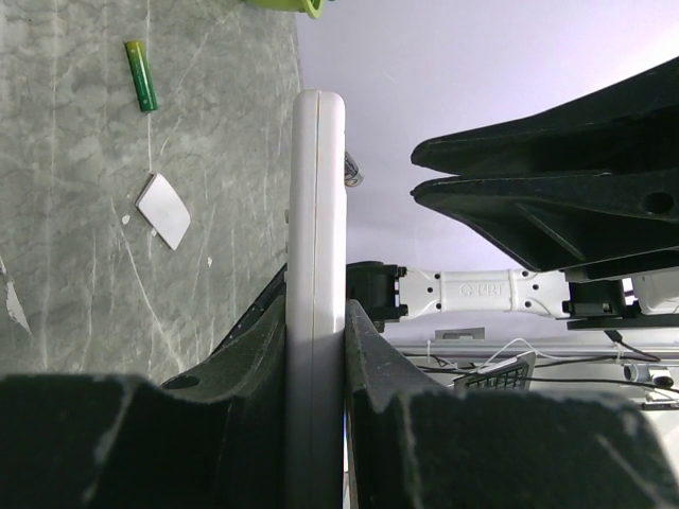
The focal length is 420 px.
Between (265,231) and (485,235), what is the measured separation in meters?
0.35

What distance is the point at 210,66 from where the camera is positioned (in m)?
0.38

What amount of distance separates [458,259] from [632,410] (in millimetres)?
807

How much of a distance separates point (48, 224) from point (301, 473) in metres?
0.18

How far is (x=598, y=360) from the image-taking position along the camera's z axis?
2.598 ft

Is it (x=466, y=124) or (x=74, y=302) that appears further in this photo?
(x=466, y=124)

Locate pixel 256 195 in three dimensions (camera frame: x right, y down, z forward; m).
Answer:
(-0.093, -0.070, 0.472)

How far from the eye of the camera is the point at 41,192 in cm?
20.2

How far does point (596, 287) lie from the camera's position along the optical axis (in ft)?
1.51

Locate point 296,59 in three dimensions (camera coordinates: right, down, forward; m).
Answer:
(-0.067, -0.320, 0.669)

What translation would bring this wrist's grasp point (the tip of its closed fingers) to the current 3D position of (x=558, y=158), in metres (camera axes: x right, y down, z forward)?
(0.098, -0.059, 0.023)

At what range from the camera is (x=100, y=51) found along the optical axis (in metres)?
0.24

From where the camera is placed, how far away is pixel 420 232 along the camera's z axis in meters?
0.81

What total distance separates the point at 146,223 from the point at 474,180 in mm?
221

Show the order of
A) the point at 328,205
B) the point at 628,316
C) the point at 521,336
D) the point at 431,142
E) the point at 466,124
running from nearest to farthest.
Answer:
1. the point at 328,205
2. the point at 431,142
3. the point at 628,316
4. the point at 466,124
5. the point at 521,336

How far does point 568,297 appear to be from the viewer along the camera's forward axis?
1.541ft

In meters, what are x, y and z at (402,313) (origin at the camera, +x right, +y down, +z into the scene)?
(0.077, 0.067, 0.494)

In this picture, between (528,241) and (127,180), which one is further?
(127,180)

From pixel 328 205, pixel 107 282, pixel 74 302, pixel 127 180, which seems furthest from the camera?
pixel 127 180

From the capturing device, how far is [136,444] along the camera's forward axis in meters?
0.04

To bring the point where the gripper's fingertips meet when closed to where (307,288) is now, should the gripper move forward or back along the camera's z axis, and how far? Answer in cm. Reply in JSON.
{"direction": "back", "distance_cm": 3.8}

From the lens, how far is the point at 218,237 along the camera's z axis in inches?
14.89

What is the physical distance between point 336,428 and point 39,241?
0.18 metres

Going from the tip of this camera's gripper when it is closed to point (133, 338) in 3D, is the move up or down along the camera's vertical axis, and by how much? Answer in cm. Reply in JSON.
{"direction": "down", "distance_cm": 3.4}

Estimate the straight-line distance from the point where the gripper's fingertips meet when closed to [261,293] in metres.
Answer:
0.33

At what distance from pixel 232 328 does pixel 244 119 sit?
0.22 metres

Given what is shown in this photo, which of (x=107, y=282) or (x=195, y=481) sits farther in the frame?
(x=107, y=282)
